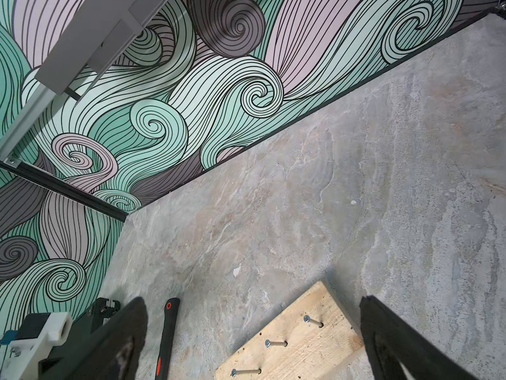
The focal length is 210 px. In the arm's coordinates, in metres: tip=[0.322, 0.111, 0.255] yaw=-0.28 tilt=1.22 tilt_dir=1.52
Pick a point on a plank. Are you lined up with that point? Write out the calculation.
Plank: at (318, 349)
Where the gripper would land if lowered vertically: (355, 350)
Gap right in the picture ≈ -0.040 m
Gap up in the picture ≈ 0.003 m
Picture right, in the arm's axes = (cos(yaw), sin(yaw)) = (cos(-0.28), sin(-0.28)) = (0.961, -0.276)
Picture up, in the arm's axes = (-sin(yaw), cos(yaw)) = (0.276, 0.961)
Move = gap right × picture right + gap up × picture up = -0.040 × (0.961, -0.276) + 0.003 × (0.276, 0.961) = (-0.038, 0.014) m
New position = tip + move = (0.322, 0.111) + (-0.038, 0.014) = (0.284, 0.125) m
Distance to move = √((-0.038)² + 0.014²) = 0.040 m
Lined up (within 0.02 m)? 0.040 ≥ 0.02, so no
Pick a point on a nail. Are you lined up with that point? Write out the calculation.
Nail: at (270, 343)
Where the gripper would land if lowered vertically: (355, 350)
Gap right in the picture ≈ -0.102 m
Gap up in the picture ≈ 0.009 m
Picture right, in the arm's axes = (cos(yaw), sin(yaw)) = (cos(-0.28), sin(-0.28)) = (0.961, -0.276)
Picture up, in the arm's axes = (-sin(yaw), cos(yaw)) = (0.276, 0.961)
Move = gap right × picture right + gap up × picture up = -0.102 × (0.961, -0.276) + 0.009 × (0.276, 0.961) = (-0.096, 0.037) m
New position = tip + move = (0.322, 0.111) + (-0.096, 0.037) = (0.226, 0.148) m
Distance to move = √((-0.096)² + 0.037²) = 0.103 m
Lined up (within 0.02 m)? 0.103 ≥ 0.02, so no
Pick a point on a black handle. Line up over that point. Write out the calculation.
Black handle: at (171, 307)
Where the gripper would land if lowered vertically: (355, 350)
Gap right in the picture ≈ -0.349 m
Gap up in the picture ≈ 0.082 m
Picture right, in the arm's axes = (cos(yaw), sin(yaw)) = (cos(-0.28), sin(-0.28)) = (0.961, -0.276)
Picture up, in the arm's axes = (-sin(yaw), cos(yaw)) = (0.276, 0.961)
Move = gap right × picture right + gap up × picture up = -0.349 × (0.961, -0.276) + 0.082 × (0.276, 0.961) = (-0.313, 0.175) m
New position = tip + move = (0.322, 0.111) + (-0.313, 0.175) = (0.009, 0.286) m
Distance to move = √((-0.313)² + 0.175²) = 0.359 m
Lined up before the move (within 0.02 m)? 0.359 ≥ 0.02, so no
